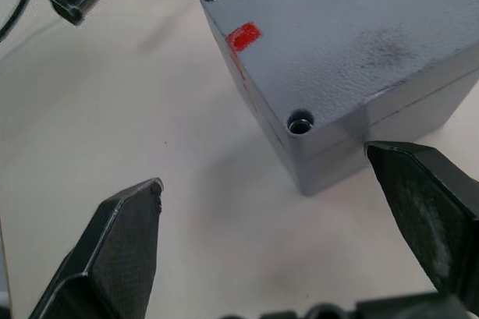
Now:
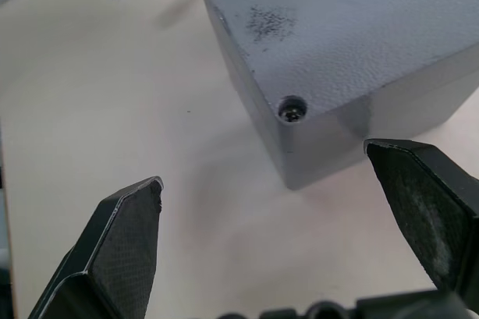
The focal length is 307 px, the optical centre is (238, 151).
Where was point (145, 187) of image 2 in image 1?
on the gripper
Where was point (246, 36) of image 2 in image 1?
moved
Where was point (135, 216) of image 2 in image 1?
on the gripper
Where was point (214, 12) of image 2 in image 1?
moved
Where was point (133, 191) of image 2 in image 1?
on the gripper
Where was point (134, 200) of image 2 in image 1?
on the gripper
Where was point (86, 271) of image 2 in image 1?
on the gripper
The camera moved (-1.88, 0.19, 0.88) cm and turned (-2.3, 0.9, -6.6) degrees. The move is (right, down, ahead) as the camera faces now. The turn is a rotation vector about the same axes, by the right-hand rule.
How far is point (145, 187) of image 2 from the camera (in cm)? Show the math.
In image 1: it moves with the camera, so can't triangulate
Estimated depth ~ 9.3 cm
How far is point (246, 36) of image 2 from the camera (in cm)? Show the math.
In image 1: it moved, so can't triangulate
Estimated depth ~ 8.8 cm
